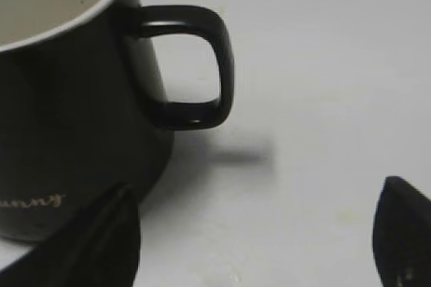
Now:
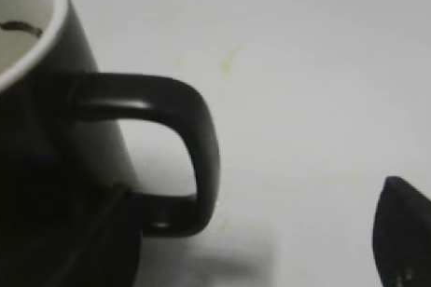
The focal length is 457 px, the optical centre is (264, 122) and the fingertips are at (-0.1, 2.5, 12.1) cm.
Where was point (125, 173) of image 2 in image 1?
[160, 91]
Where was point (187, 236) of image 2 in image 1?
[210, 128]
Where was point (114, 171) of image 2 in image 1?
[154, 88]
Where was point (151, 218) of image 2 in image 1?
[187, 117]
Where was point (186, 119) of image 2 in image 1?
[214, 33]
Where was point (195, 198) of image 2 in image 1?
[218, 98]
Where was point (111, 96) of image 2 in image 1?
[164, 19]
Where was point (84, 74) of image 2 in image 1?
[140, 7]
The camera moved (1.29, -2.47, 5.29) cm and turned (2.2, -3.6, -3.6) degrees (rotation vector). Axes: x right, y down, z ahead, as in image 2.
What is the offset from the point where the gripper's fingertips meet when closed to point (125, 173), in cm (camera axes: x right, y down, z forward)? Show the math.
Match in image 1: (160, 91)
Lens distortion: small
Corrected for the turn = (160, 91) rotated by (-2.2, 3.6, 3.6) degrees = (192, 103)
Disparity in y = 103 − 173 = -70 px
Pixels from centre = 103 − 122 = -19 px
Depth = (focal length × move down − pixels from centre × move ahead) / disparity = (457 × (-2.47) − (-19) × 5.29) / (-70) = (-1128.79 − (-100.51)) / (-70) = -1028.28 / (-70) = 14.7 cm
Right of the camera = (x − centre x) × depth / focal length = (125 − 264) × 14.7 / 457 = -4.5 cm
Down from the camera = (y − centre y) × depth / focal length = (173 − 122) × 14.7 / 457 = 1.6 cm
Offset = (right, down, depth) − fingertips = (-4.5, 1.6, 14.7) − (-0.1, 2.5, 12.1) = (-4.4, -0.9, 2.6) cm
Would the fingertips close on that exact spot? no
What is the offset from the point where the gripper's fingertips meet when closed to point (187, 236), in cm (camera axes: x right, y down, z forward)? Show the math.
Match in image 1: (210, 128)
Lens distortion: small
Corrected for the turn = (210, 128) rotated by (-2.2, 3.6, 3.6) degrees = (238, 143)
Disparity in y = 143 − 236 = -93 px
Pixels from centre = 143 − 122 = 21 px
Depth = (focal length × move down − pixels from centre × move ahead) / disparity = (457 × (-2.47) − 21 × 5.29) / (-93) = (-1128.79 − 111.09) / (-93) = -1239.88 / (-93) = 13.3 cm
Right of the camera = (x − centre x) × depth / focal length = (187 − 264) × 13.3 / 457 = -2.2 cm
Down from the camera = (y − centre y) × depth / focal length = (236 − 122) × 13.3 / 457 = 3.3 cm
Offset = (right, down, depth) − fingertips = (-2.2, 3.3, 13.3) − (-0.1, 2.5, 12.1) = (-2.1, 0.8, 1.2) cm
Would the fingertips close on that exact spot? maybe
